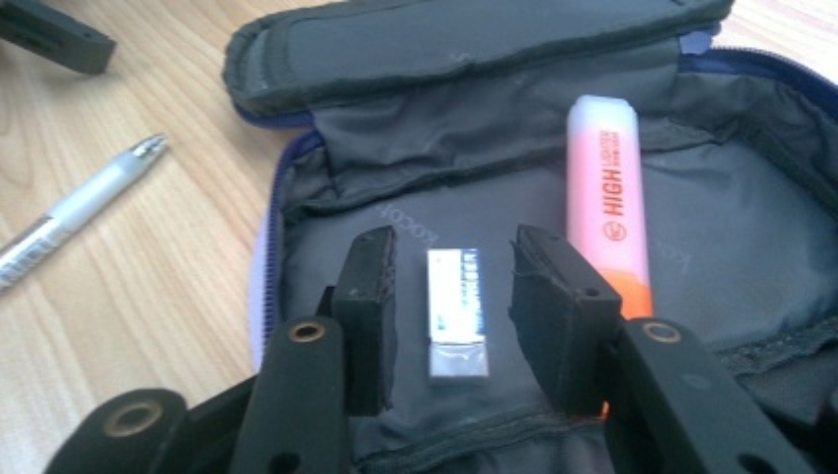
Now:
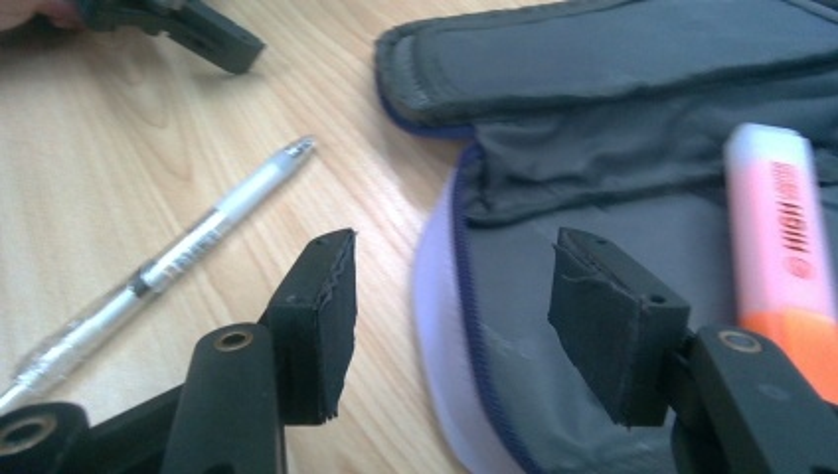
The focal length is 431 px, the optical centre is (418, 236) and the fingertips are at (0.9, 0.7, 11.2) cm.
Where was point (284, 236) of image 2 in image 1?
[130, 239]
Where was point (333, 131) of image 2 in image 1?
[190, 128]
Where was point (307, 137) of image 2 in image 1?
[157, 135]
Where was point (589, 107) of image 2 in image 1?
[430, 87]
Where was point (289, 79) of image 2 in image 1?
[149, 78]
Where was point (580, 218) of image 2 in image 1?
[428, 198]
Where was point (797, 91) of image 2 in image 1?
[629, 63]
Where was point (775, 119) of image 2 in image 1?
[611, 90]
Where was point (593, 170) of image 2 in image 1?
[445, 150]
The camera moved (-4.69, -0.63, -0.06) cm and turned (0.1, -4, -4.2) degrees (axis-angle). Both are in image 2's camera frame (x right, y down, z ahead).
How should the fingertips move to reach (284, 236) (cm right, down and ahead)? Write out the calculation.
Match in image 1: (130, 239)
Lens distortion: small
Without the rotation = (130, 239) rotated by (-0.1, 4, 4.2) degrees = (172, 220)
Disparity in x = 172 - 284 = -112 px
Pixels from centre = 172 - 418 = -246 px
Depth = (focal length · move right - pixels from centre · move ahead) / disparity = (431 · (-4.69) - (-246) · (-0.06)) / (-112) = (-2021.39 - 14.76) / (-112) = -2036.15 / (-112) = 18.2 cm
Right of the camera = (x - centre x) · depth / focal length = (284 - 418) · 18.2 / 431 = -5.7 cm
Down from the camera = (y - centre y) · depth / focal length = (236 - 236) · 18.2 / 431 = 0.0 cm
Offset = (right, down, depth) - fingertips = (-5.7, 0.0, 18.2) - (0.9, 0.7, 11.2) = (-6.6, -0.7, 7.0) cm
Would closing now pinch that exact spot? no
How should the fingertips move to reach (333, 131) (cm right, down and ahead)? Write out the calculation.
Match in image 1: (190, 128)
Lens distortion: small
Without the rotation = (190, 128) rotated by (-0.1, 4, 4.2) degrees = (235, 118)
Disparity in x = 235 - 333 = -98 px
Pixels from centre = 235 - 418 = -183 px
Depth = (focal length · move right - pixels from centre · move ahead) / disparity = (431 · (-4.69) - (-183) · (-0.06)) / (-98) = (-2021.39 - 10.98) / (-98) = -2032.37 / (-98) = 20.7 cm
Right of the camera = (x - centre x) · depth / focal length = (333 - 418) · 20.7 / 431 = -4.1 cm
Down from the camera = (y - centre y) · depth / focal length = (131 - 236) · 20.7 / 431 = -5.0 cm
Offset = (right, down, depth) - fingertips = (-4.1, -5.0, 20.7) - (0.9, 0.7, 11.2) = (-5.0, -5.7, 9.5) cm
Would closing now pinch that exact spot? no
